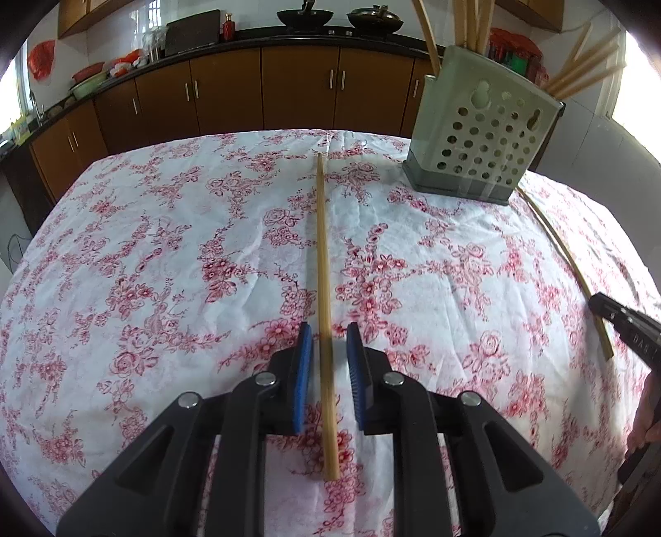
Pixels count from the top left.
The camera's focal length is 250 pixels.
**What's the camera depth reading for the grey-green perforated utensil holder at pixel (483, 140)?
a. 14.7 inches
b. 6.9 inches**
b

**How far is it from the grey-green perforated utensil holder at pixel (483, 140) over to the tablecloth at pixel (145, 268)?
a. 11.7 inches
b. 16.8 inches**
a

**Along the viewing direction, how far away is point (400, 221)?
a. 7.7 inches
b. 4.6 inches**
a

